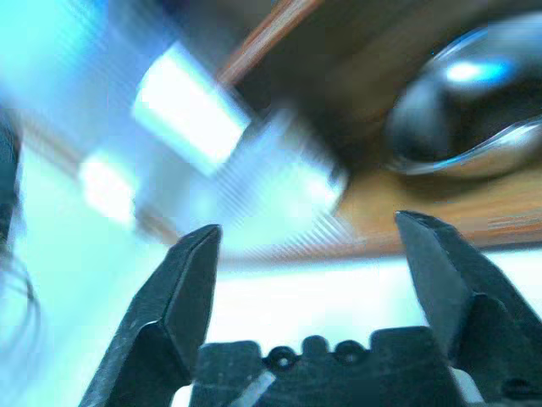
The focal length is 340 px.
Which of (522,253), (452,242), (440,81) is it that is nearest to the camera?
(452,242)

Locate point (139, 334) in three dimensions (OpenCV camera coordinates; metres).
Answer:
(-0.025, 0.025, 0.064)

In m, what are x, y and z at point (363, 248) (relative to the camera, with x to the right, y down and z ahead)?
(0.065, 0.030, 0.221)

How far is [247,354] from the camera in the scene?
0.206 feet

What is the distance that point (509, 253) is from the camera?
0.486ft

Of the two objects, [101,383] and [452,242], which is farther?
[452,242]

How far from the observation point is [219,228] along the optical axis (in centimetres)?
10.7

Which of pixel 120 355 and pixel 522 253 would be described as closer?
pixel 120 355

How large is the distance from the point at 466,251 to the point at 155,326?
7.2 centimetres

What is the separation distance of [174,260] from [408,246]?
71 millimetres

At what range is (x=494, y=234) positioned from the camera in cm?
15.7

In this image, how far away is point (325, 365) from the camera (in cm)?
6.0

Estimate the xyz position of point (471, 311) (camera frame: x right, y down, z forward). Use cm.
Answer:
(4.3, 2.2, 6.8)

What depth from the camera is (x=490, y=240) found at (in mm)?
158

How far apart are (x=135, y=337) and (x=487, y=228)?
170 mm

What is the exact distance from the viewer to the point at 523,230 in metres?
0.149

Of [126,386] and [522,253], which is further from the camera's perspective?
[522,253]

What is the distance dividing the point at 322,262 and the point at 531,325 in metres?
0.183

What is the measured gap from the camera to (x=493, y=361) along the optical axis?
0.064 m

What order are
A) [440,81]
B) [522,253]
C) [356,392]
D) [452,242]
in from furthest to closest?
1. [440,81]
2. [522,253]
3. [452,242]
4. [356,392]

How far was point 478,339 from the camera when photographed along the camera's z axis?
6.8 centimetres

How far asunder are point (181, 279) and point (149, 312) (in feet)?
0.035
